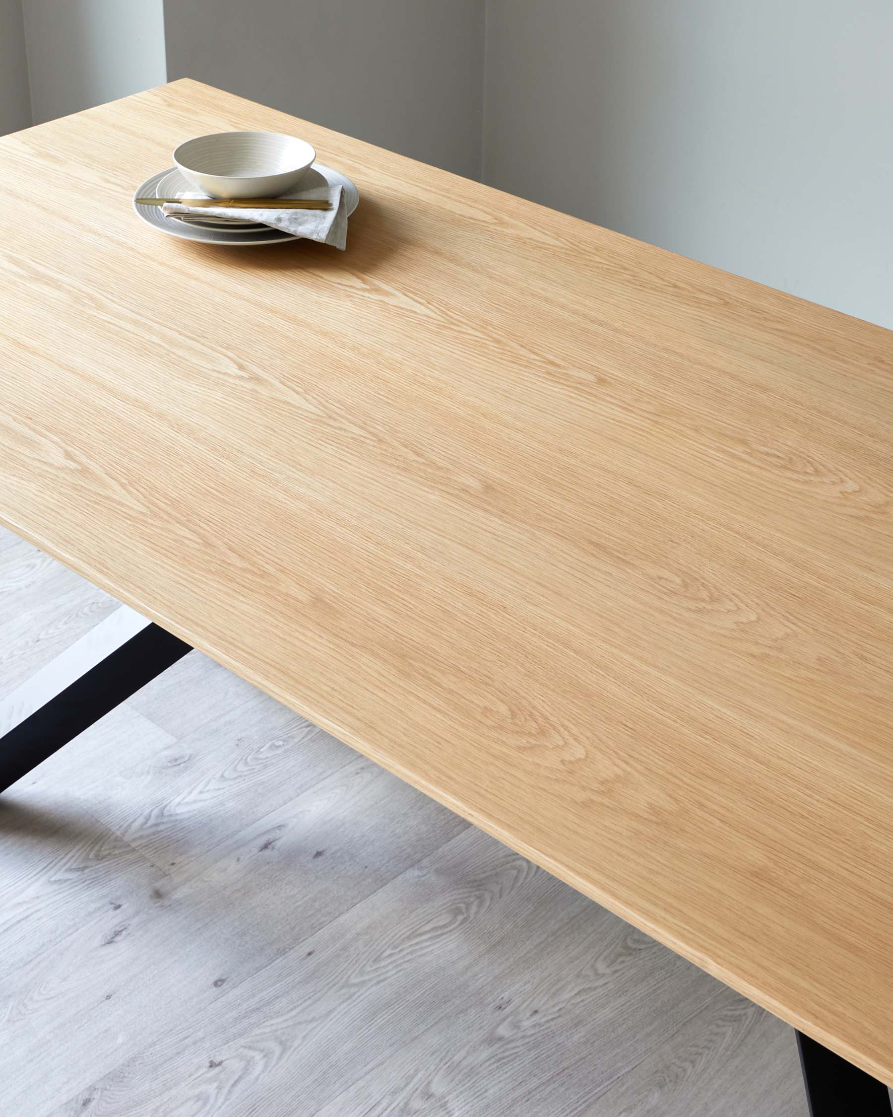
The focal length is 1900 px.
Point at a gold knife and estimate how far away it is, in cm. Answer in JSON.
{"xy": [239, 202], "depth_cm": 227.5}
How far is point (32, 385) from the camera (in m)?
2.025
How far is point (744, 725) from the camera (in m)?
1.704
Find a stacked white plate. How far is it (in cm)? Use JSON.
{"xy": [229, 226], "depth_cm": 226.9}
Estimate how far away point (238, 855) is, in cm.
257.4
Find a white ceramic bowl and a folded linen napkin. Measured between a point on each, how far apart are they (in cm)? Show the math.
White ceramic bowl: pixel (244, 163), depth ≈ 236.6 cm
Folded linen napkin: pixel (285, 219), depth ≈ 224.2 cm
Offset in the image plane ≈ 11.0 cm
Depth offset = 236.6 - 224.2 = 12.4 cm
Distance = √(offset in the image plane² + depth offset²) = √(11.0² + 12.4²) = 16.6 cm
